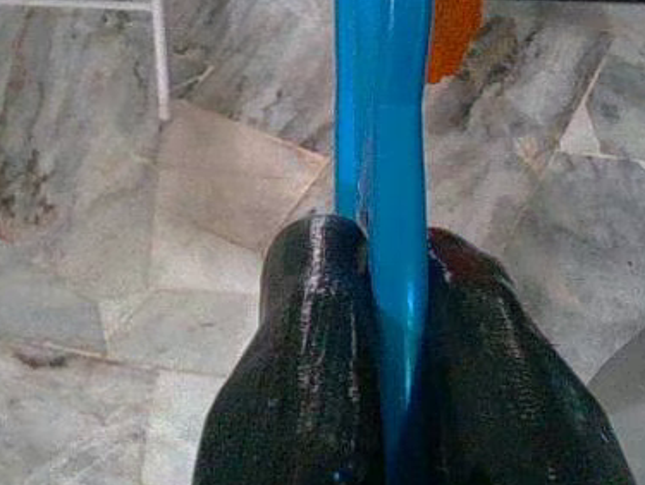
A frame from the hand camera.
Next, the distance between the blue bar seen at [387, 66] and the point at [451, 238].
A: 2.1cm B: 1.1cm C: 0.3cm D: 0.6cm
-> A
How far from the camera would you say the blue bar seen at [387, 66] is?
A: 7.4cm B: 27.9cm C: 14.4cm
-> A
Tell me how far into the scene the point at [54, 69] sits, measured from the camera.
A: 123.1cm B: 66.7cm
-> A
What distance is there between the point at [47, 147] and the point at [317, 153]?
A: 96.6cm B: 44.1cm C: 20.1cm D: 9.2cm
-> B
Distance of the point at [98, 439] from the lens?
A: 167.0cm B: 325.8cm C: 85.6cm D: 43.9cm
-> C
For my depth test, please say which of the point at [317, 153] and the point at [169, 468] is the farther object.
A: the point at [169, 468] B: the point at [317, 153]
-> B
